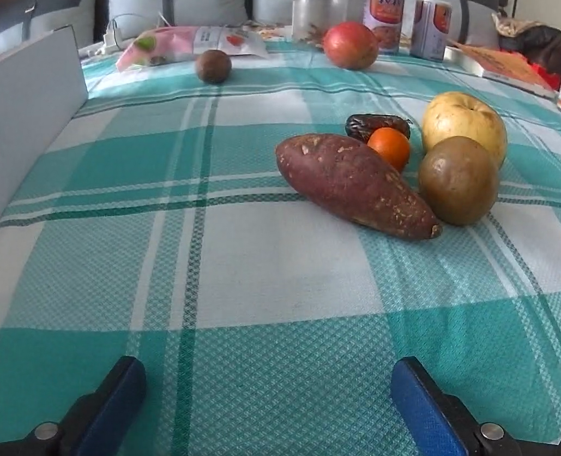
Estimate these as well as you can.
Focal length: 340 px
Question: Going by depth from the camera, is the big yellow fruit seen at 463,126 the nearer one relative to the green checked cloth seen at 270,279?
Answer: no

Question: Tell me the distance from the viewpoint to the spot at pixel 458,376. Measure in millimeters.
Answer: 107 millimeters

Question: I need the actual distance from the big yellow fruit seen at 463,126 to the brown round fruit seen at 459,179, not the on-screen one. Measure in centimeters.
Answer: 6 centimeters

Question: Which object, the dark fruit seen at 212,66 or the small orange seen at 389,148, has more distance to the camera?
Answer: the dark fruit

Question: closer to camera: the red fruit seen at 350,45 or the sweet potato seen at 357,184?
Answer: the sweet potato

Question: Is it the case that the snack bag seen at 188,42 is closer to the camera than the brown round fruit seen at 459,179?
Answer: no

